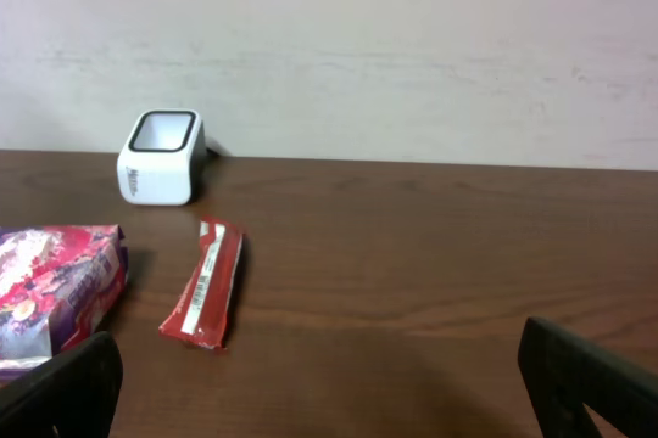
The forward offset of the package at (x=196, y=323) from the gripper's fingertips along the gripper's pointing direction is 159 mm.
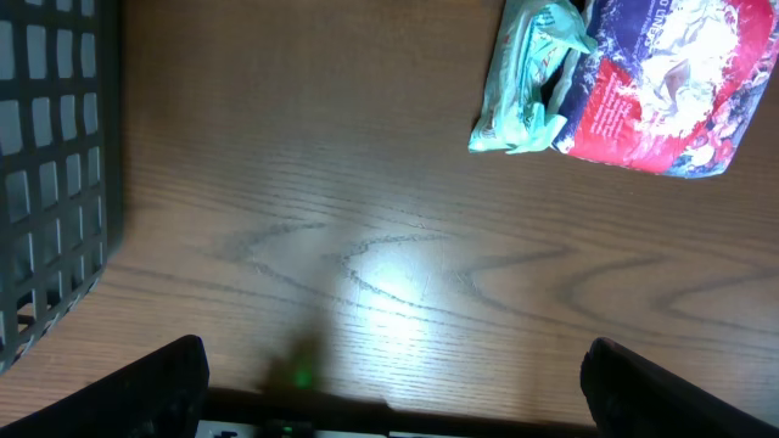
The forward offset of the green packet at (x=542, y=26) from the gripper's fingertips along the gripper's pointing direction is 206 mm.
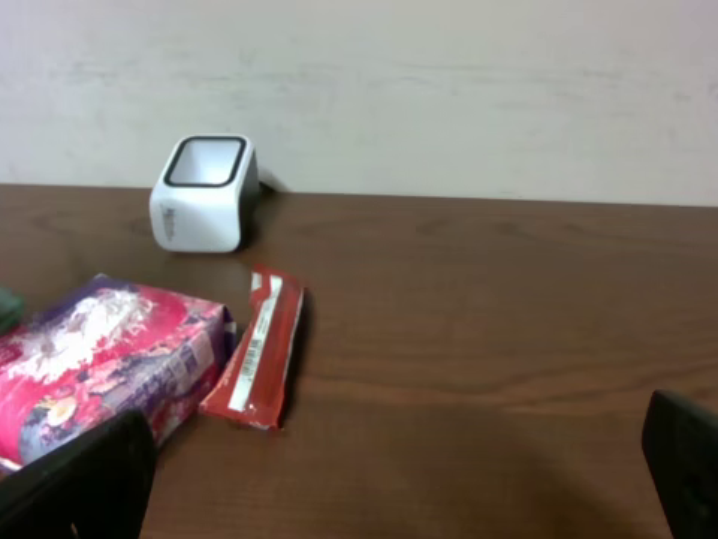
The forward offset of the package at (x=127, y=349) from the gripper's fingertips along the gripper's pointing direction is 161 mm.
